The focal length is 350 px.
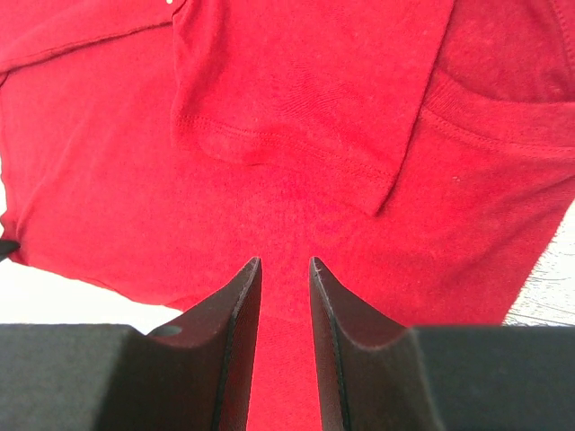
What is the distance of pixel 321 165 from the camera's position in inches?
8.65

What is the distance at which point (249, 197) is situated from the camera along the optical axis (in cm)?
25.7

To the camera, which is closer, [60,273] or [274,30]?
[274,30]

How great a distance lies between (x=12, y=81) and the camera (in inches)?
17.55

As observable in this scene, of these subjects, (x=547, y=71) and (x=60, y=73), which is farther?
(x=60, y=73)

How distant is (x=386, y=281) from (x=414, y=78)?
4.46 inches

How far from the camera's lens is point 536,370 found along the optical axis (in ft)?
0.103

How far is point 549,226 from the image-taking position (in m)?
0.162

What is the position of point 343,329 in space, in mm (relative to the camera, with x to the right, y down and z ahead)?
(12, 23, 74)

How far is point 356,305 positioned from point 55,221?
0.452 meters

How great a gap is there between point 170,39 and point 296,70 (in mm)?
126

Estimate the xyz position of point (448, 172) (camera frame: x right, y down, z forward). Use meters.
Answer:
(0.083, -0.024, 0.181)

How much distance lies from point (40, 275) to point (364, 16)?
0.505 m

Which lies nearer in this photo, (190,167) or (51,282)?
(190,167)

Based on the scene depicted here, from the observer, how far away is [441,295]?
0.192 m

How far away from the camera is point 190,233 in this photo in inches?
11.69

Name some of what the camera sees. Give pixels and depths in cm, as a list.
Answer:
- short sleeve (296, 108): 22.2 cm
- red cloth (109, 180): 35.2 cm

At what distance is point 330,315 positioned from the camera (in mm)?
86
